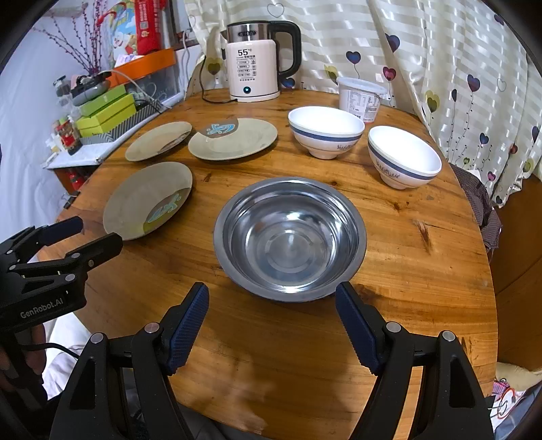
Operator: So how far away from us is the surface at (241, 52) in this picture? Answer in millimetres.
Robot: I'd estimate 370 millimetres.
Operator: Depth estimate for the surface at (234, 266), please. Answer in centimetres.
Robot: The camera is 15.4 centimetres from the surface at (234, 266).
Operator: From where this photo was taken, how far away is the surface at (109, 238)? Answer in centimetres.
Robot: It's about 12.4 centimetres away.
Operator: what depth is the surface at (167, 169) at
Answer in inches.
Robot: I'd estimate 11.2 inches.
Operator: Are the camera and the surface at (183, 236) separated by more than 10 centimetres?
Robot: yes
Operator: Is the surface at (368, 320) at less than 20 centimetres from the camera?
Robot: yes
